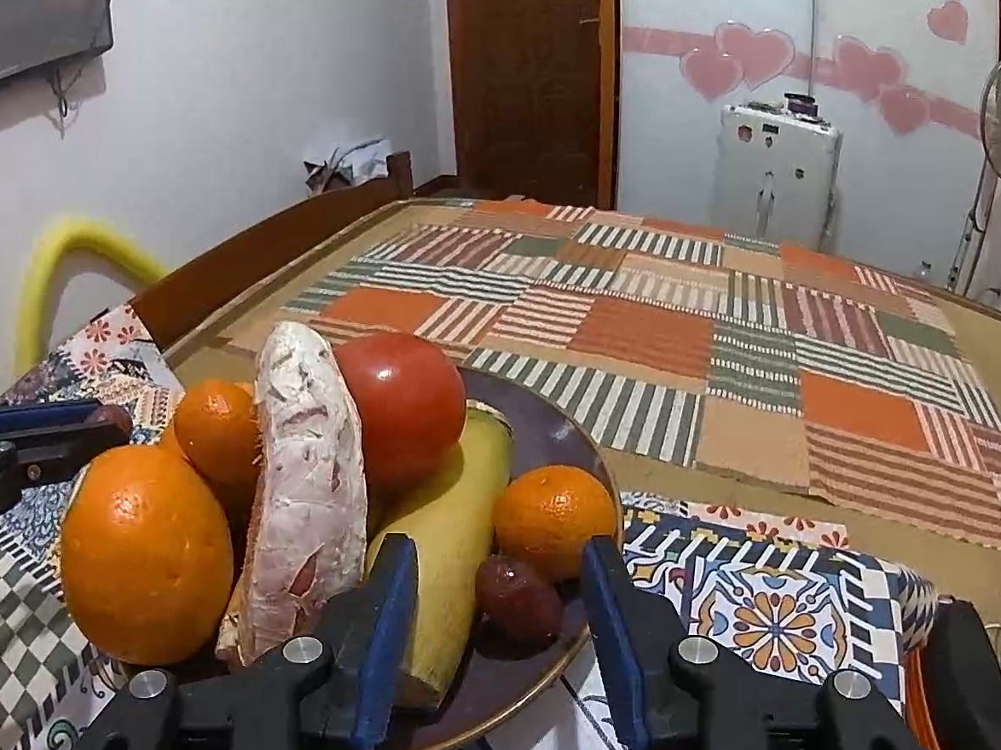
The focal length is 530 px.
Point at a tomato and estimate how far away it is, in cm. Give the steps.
Pixel: (407, 391)
Edge pixels: (389, 332), (427, 478)
Size in pixels = sqrt((427 - 389)^2 + (478 - 332)^2) = 151 px
Physical size ≈ 4.6 cm
Distance from the camera = focal length * physical size / size in pixels = 530 * 4.6 / 151 = 16.1 cm
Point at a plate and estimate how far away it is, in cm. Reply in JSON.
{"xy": [498, 679], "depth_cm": 13.2}
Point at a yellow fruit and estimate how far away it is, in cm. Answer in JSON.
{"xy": [550, 510], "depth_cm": 15.2}
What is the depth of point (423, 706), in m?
0.125
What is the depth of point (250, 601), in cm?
9.8
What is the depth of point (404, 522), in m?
0.152
